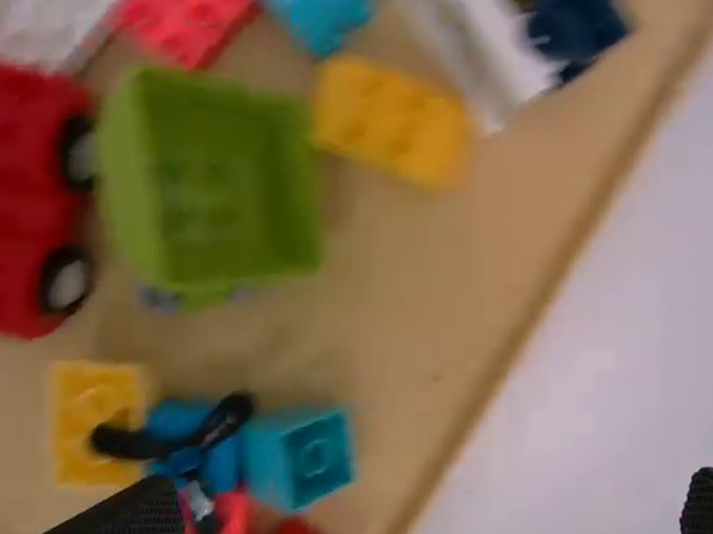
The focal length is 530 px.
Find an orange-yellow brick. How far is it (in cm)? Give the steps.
Pixel: (391, 120)
Edge pixels: (314, 92), (470, 149)
Apparent size = sqrt((470 - 314)^2 + (149 - 92)^2) = 166 px
Real size ≈ 6.2 cm
Depth = focal length * real size / apparent size = 530 * 6.2 / 166 = 19.8 cm
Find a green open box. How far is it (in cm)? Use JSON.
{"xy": [220, 177], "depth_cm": 17.3}
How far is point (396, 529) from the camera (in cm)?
22.8
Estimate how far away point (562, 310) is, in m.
0.223
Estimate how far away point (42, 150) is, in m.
0.175
